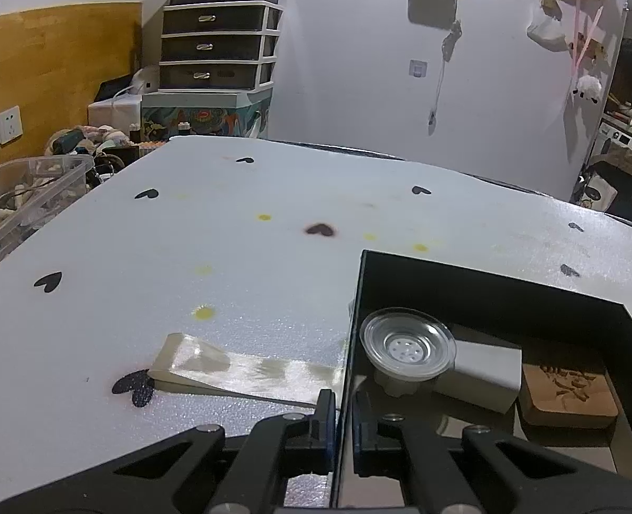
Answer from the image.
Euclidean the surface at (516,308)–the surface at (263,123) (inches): 46.5
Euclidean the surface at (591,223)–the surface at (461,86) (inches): 31.3
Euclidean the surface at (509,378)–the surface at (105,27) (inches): 56.7
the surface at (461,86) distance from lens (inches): 44.9
